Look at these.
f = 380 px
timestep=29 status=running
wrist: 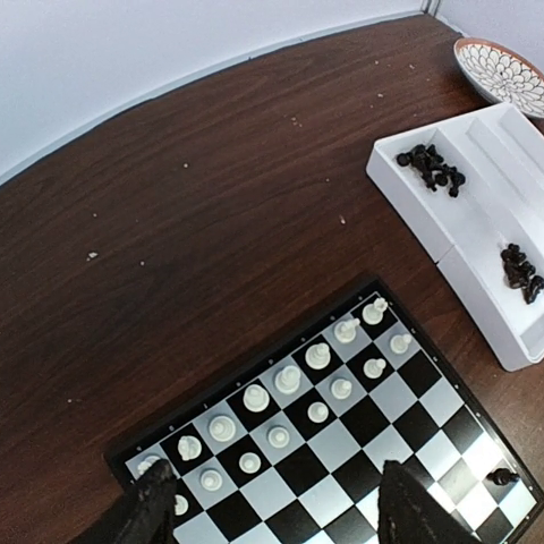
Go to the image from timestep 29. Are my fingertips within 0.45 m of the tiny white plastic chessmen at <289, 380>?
yes

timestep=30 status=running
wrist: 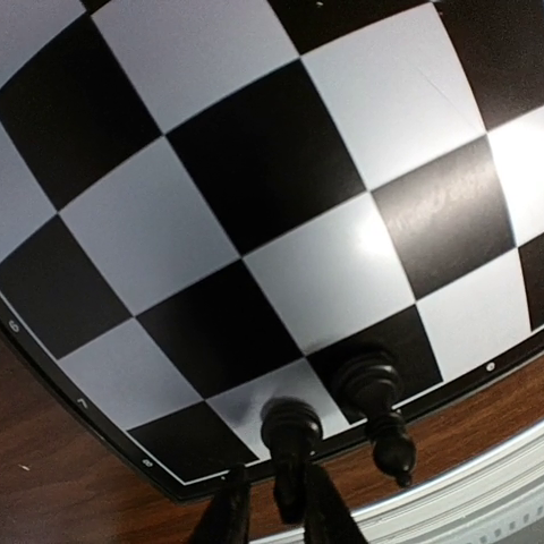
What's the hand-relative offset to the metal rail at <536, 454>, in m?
right by 0.14 m, down by 0.06 m, forward by 0.04 m

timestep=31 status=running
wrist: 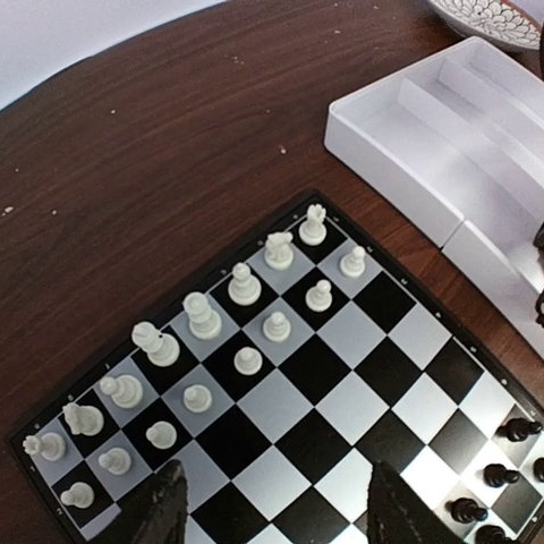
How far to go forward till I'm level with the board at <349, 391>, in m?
0.11 m

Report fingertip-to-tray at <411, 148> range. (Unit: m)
0.30 m

